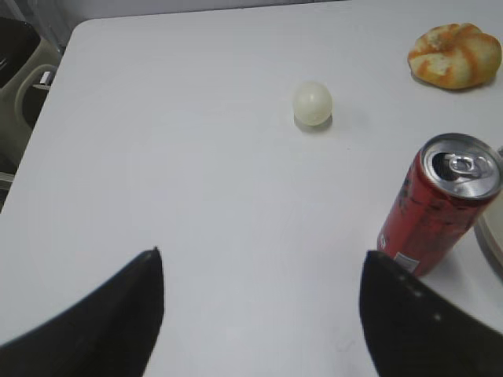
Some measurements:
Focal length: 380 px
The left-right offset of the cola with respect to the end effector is 120 millimeters right.
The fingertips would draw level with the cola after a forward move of 139 millimeters.
